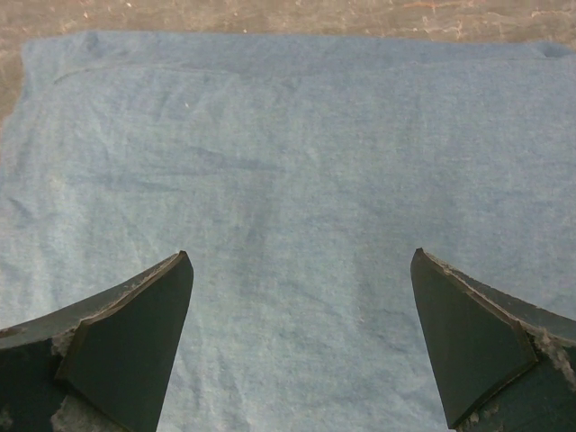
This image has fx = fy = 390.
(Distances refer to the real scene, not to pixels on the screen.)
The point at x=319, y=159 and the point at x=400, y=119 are 0.06 meters apart.
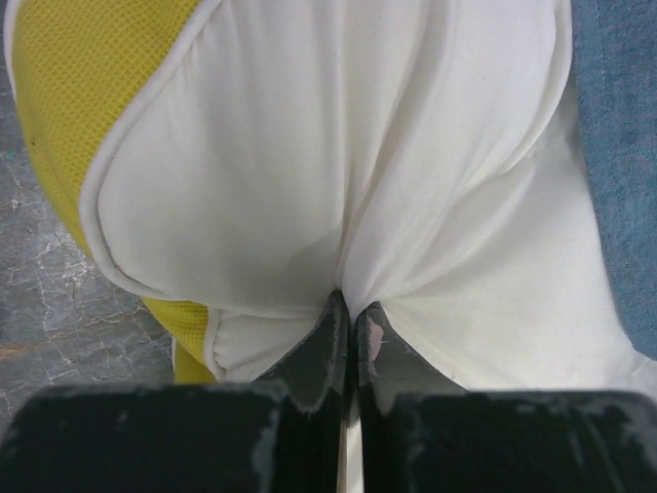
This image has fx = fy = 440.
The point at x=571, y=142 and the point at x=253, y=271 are 0.12 meters apart.
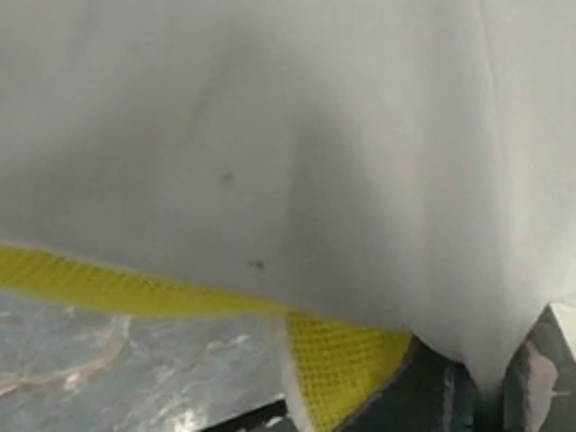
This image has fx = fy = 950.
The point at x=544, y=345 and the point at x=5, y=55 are 0.10 meters apart.
